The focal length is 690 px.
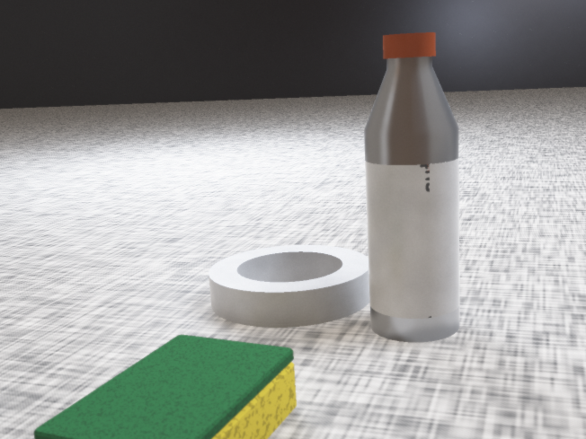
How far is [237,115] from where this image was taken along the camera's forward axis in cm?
250.0

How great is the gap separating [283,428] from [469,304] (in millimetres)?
193

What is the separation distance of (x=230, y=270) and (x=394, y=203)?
0.149m

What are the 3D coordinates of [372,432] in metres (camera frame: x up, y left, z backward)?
(-0.096, -0.036, -0.309)

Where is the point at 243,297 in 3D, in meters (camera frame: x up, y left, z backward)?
(-0.051, 0.032, -0.445)

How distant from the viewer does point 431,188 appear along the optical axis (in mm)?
384

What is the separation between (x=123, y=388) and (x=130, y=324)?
0.169m

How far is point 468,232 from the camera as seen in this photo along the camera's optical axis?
0.651 meters

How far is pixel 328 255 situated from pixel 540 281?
0.515 ft

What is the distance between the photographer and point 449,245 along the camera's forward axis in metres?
0.397

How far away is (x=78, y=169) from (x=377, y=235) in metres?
0.976

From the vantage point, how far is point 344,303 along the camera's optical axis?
0.449 meters

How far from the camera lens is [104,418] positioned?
0.273m

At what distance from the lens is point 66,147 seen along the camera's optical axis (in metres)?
1.673

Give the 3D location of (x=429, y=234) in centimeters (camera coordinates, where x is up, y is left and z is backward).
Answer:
(-0.9, -7.8, -38.9)

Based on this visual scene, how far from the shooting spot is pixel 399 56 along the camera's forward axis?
382 mm

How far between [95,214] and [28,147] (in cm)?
99.2

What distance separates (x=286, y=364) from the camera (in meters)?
0.320
